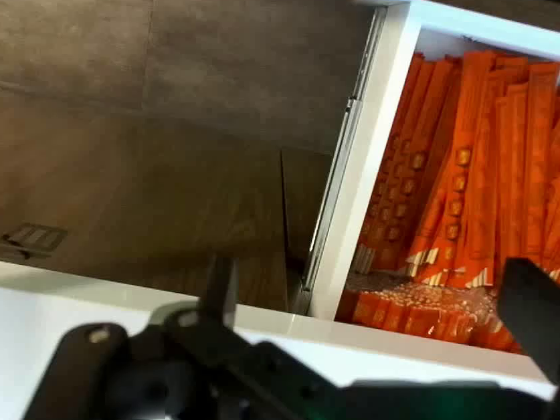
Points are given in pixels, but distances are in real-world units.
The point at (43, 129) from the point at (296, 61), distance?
582 millimetres
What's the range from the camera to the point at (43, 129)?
960 millimetres
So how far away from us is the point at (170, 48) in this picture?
1179 millimetres
